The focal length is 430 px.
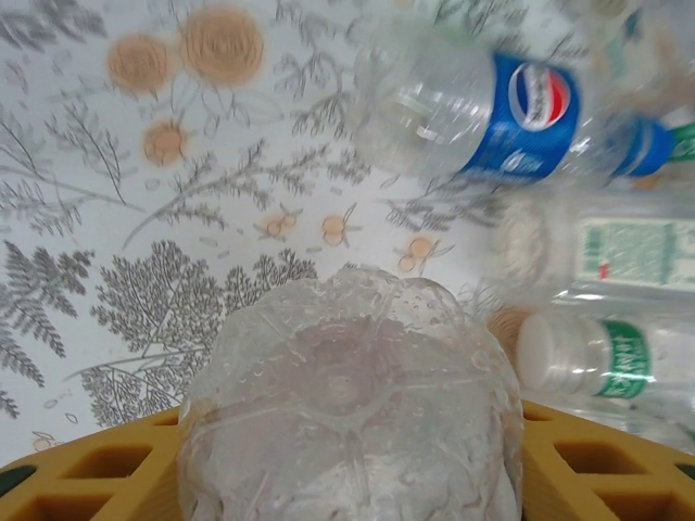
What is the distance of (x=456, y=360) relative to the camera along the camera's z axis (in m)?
0.072

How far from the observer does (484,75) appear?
165 millimetres

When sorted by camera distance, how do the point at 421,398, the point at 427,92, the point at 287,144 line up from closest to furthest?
the point at 421,398
the point at 427,92
the point at 287,144

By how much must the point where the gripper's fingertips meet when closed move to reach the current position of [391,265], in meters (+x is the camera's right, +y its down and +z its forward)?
(0.024, -0.032, 0.135)

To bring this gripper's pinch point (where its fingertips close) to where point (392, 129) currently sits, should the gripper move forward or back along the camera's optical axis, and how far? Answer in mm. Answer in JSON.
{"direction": "forward", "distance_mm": 78}

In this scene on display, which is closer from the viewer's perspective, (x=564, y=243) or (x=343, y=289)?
(x=343, y=289)

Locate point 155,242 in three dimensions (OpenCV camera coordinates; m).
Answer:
(-0.093, -0.009, 0.213)

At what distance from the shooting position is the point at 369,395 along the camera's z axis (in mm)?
66

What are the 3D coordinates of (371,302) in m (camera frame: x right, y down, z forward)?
(0.006, 0.008, 0.081)

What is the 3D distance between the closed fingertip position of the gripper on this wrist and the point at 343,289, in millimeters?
31

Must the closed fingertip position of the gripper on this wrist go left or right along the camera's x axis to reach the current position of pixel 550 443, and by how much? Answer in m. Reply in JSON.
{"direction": "right", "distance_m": 0.032}

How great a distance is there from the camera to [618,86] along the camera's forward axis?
21.2 cm

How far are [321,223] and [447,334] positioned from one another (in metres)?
0.153

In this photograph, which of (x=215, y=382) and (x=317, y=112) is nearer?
(x=215, y=382)

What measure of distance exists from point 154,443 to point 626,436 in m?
0.079

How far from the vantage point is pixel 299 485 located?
0.188 feet

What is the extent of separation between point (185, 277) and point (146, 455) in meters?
0.155

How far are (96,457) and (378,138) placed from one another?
0.475 ft

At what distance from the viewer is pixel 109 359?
0.214 meters

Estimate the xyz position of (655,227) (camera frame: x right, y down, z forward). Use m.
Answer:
(0.134, -0.014, 0.181)

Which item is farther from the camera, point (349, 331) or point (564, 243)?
point (564, 243)

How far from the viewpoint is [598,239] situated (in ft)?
0.584

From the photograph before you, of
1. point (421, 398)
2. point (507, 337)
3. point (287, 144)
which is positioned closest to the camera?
point (421, 398)

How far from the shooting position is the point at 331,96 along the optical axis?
218mm

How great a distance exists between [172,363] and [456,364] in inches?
7.25

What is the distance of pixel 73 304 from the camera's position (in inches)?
8.25
